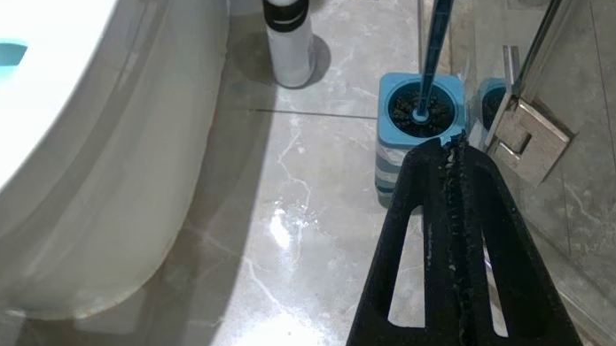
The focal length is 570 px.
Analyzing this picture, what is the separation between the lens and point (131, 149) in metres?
0.578

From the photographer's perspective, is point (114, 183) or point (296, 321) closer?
point (114, 183)

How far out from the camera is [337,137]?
0.815 metres

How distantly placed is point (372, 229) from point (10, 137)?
468 mm

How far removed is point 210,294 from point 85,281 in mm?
182

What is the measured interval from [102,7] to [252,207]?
1.288 feet

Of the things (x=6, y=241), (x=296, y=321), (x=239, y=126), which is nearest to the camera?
(x=6, y=241)

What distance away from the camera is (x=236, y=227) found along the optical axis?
2.495ft

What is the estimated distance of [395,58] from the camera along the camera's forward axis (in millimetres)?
875

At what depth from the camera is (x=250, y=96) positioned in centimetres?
85.0

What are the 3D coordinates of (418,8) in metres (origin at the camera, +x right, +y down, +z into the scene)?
(0.182, -0.269, 0.920)

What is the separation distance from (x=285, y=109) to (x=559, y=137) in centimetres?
47.3

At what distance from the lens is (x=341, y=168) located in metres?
0.792

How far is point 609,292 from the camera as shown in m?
0.665

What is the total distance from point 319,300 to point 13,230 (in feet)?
1.294

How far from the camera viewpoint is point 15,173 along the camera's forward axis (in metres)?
0.363

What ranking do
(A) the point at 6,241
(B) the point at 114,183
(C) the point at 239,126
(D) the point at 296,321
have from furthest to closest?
(C) the point at 239,126 → (D) the point at 296,321 → (B) the point at 114,183 → (A) the point at 6,241

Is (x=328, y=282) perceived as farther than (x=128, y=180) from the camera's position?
Yes

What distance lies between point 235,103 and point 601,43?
0.575m

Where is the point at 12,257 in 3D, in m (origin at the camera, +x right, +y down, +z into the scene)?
(-0.202, 0.059, 0.423)

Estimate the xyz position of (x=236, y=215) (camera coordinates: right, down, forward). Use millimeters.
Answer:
(-91, 57, 768)

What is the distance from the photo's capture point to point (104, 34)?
0.414m

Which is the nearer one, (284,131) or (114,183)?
(114,183)
